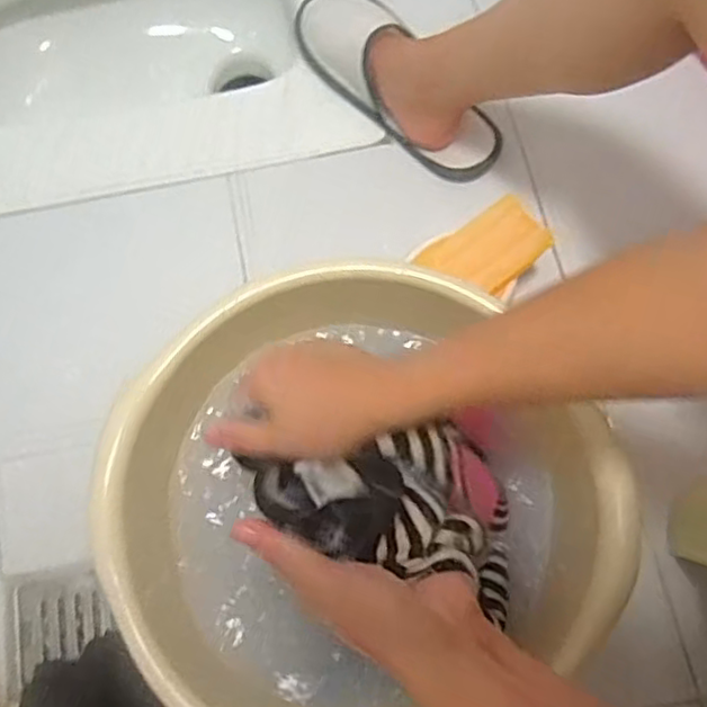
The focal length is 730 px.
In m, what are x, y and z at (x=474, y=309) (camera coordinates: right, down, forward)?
(0.087, -0.033, 0.531)

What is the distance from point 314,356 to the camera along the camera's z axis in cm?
41.3

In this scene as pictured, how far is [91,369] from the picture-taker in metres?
0.72

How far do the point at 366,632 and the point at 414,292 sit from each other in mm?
258

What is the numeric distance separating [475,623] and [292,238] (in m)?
0.47

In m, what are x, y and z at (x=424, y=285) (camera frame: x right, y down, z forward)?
(0.051, -0.050, 0.530)

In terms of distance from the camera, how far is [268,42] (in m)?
0.94

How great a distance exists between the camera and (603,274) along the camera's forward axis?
0.34 metres

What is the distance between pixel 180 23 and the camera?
91.7cm

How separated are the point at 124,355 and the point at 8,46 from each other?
433 mm

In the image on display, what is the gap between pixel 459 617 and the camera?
35.8 cm

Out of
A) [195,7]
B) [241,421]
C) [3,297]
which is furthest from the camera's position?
[195,7]

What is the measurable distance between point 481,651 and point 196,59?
84.9 cm

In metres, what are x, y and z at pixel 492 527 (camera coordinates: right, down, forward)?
(0.108, 0.134, 0.584)

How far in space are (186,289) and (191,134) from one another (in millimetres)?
171

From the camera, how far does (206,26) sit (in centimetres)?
92.3

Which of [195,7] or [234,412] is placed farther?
[195,7]

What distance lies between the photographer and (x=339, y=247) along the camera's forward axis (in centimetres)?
73.9

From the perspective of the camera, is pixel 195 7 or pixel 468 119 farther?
pixel 195 7

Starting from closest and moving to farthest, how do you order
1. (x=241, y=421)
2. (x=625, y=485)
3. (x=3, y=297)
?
(x=241, y=421) → (x=625, y=485) → (x=3, y=297)

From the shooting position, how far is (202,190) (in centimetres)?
74.5

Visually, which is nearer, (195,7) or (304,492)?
(304,492)

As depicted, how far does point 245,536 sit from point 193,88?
2.595 ft
